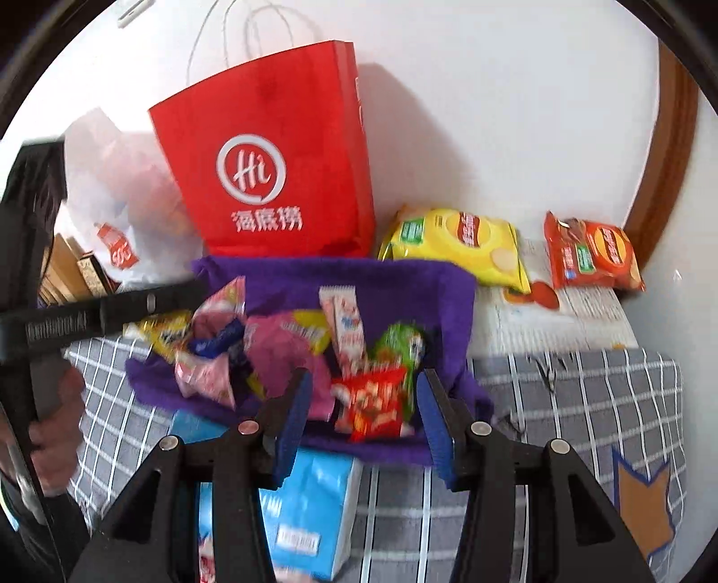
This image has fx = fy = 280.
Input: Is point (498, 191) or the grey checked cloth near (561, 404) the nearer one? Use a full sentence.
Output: Between point (498, 191) and the grey checked cloth near (561, 404), the one closer to the camera is the grey checked cloth near (561, 404).
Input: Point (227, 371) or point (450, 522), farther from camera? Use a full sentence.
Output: Of point (227, 371) and point (450, 522), the one farther from the camera is point (227, 371).
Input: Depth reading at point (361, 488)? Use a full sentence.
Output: From the lens, point (361, 488) is about 18.6 centimeters away.
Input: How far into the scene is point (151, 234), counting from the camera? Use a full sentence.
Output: Point (151, 234) sits 29.0 centimeters from the camera.
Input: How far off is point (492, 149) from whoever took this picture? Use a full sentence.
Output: Relative to the camera, point (492, 149) sits at a depth of 29.3 centimeters.
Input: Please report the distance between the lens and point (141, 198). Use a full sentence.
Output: Along the camera's viewing axis, point (141, 198) is 25.8 centimeters out.
